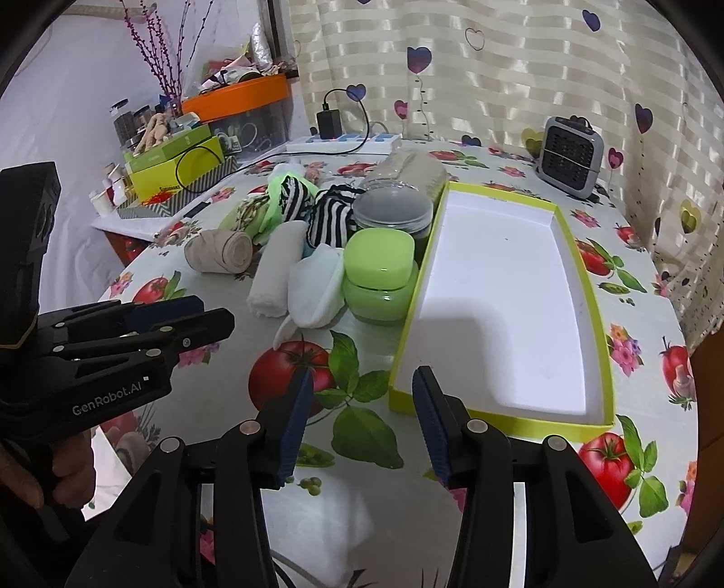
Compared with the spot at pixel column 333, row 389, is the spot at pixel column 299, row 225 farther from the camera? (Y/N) Y
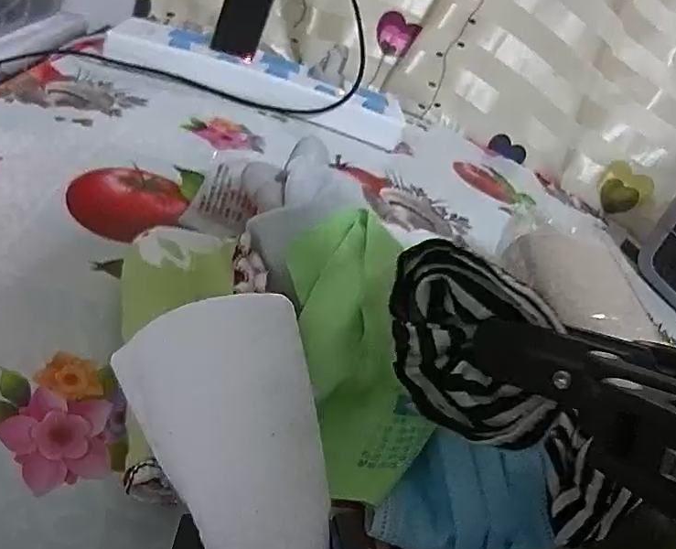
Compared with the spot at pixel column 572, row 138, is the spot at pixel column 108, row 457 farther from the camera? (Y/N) N
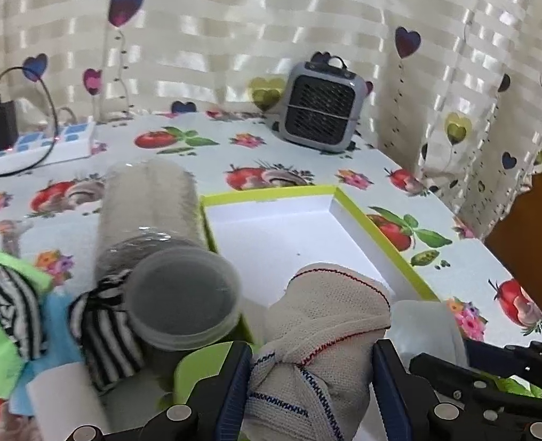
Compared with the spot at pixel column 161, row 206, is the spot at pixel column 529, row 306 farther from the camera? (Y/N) Y
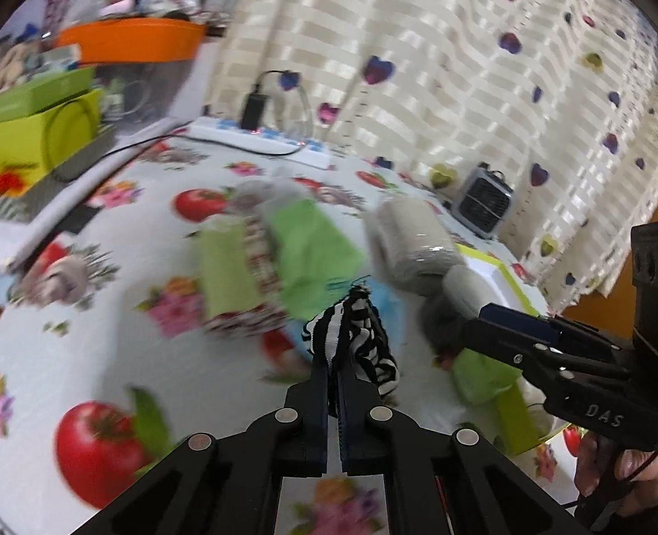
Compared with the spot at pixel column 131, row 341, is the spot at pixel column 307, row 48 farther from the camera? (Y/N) Y
